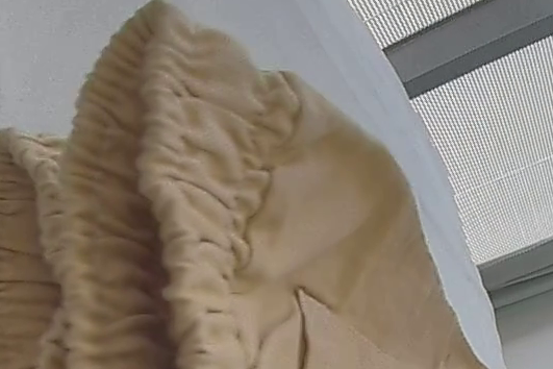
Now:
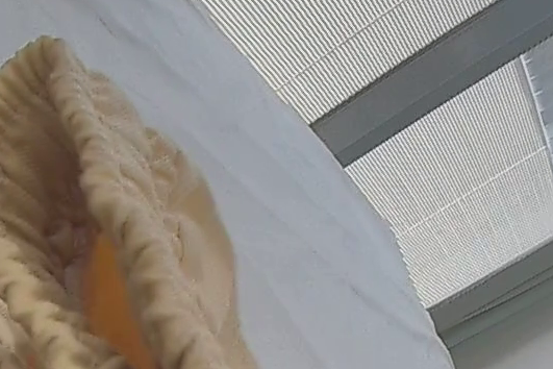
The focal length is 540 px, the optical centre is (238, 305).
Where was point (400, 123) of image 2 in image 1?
[467, 65]
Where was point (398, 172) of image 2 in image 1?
[456, 119]
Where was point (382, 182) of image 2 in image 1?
[438, 128]
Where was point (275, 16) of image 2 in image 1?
out of view
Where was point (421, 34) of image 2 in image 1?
out of view
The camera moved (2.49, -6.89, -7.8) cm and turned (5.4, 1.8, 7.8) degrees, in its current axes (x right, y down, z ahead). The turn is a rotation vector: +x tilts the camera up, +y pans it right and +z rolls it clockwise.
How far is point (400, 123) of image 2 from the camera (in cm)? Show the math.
Same point in image 1: (467, 65)
Lens distortion: too large to triangulate
Depth ≈ 143.6 cm
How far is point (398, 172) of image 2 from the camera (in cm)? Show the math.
Same point in image 1: (456, 119)
Lens distortion: too large to triangulate
Depth ≈ 163.0 cm
